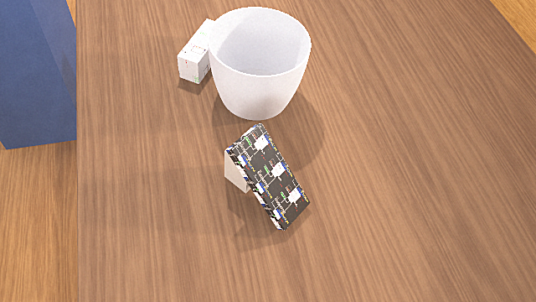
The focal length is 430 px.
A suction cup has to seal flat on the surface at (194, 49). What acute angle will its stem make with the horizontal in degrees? 90°
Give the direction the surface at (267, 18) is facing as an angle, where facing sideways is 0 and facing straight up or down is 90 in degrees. 2°
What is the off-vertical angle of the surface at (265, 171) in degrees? 47°
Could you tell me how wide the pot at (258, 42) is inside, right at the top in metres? 0.19 m
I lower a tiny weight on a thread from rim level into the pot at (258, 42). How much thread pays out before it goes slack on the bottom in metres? 0.14 m
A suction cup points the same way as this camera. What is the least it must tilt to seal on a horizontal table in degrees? 36°
